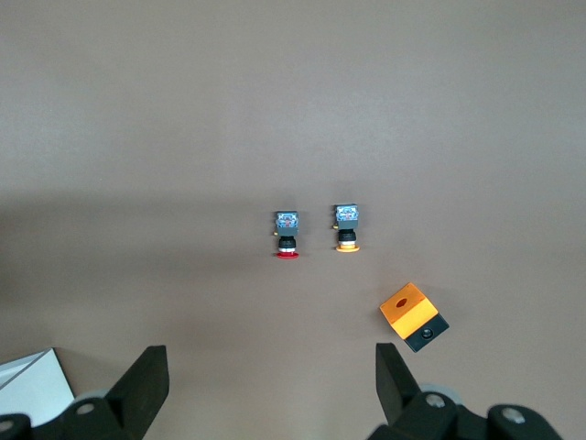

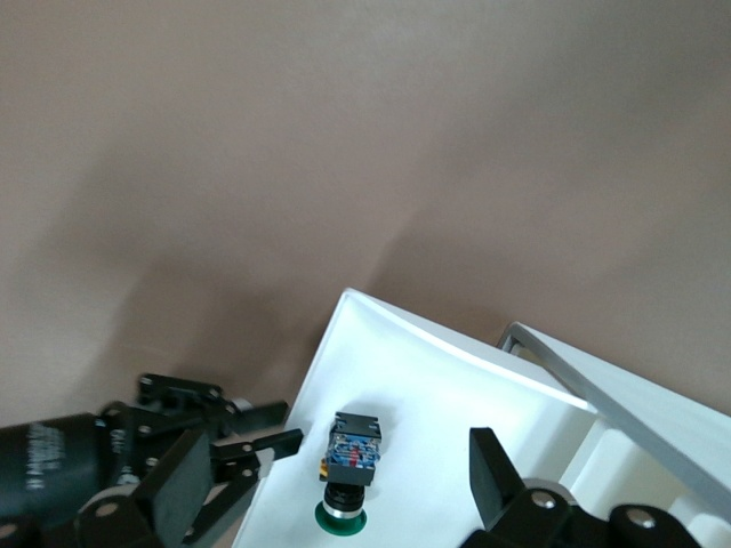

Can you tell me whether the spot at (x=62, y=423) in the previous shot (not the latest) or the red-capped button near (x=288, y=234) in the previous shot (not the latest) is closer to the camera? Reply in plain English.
Going with the spot at (x=62, y=423) in the previous shot (not the latest).
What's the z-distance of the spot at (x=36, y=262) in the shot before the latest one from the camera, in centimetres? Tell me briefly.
The depth is 60 centimetres.
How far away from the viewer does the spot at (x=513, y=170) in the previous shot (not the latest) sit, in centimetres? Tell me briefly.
I'd estimate 59 centimetres.
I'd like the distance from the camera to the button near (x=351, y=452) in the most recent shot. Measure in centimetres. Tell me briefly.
30 centimetres, roughly.
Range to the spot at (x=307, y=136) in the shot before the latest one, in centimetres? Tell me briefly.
The depth is 57 centimetres.
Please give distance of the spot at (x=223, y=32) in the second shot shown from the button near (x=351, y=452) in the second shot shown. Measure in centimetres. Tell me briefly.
approx 32 centimetres
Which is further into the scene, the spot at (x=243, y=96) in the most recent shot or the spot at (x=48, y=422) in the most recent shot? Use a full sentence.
The spot at (x=243, y=96) in the most recent shot is further away.
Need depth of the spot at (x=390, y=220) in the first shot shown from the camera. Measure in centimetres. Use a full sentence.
The camera is 60 centimetres from the spot at (x=390, y=220) in the first shot shown.
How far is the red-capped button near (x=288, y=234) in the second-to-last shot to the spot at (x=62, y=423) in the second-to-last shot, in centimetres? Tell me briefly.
The distance is about 48 centimetres.
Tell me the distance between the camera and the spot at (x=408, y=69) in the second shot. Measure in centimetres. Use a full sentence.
The camera is 35 centimetres from the spot at (x=408, y=69) in the second shot.
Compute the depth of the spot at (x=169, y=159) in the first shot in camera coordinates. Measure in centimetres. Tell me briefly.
58 centimetres from the camera.
